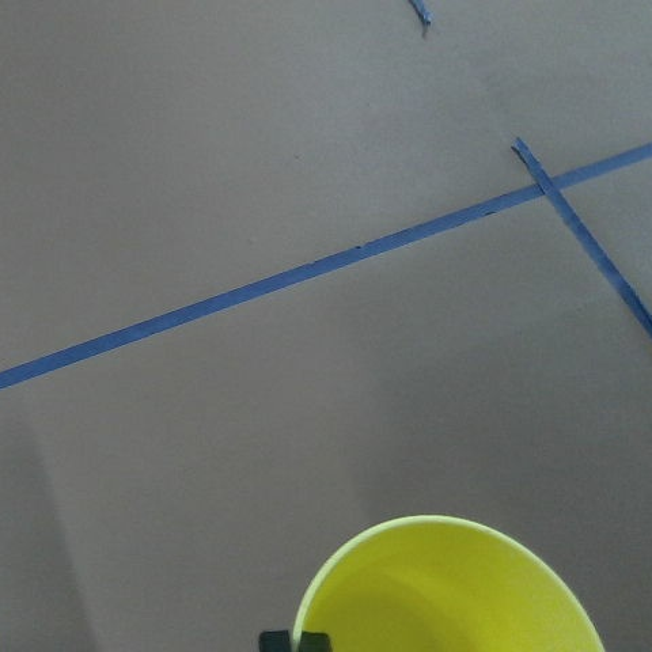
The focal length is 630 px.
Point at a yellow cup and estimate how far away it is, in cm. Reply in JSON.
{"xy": [420, 583], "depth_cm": 22.7}
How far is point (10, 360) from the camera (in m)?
0.352
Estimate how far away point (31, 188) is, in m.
0.399
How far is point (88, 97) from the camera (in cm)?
43.0
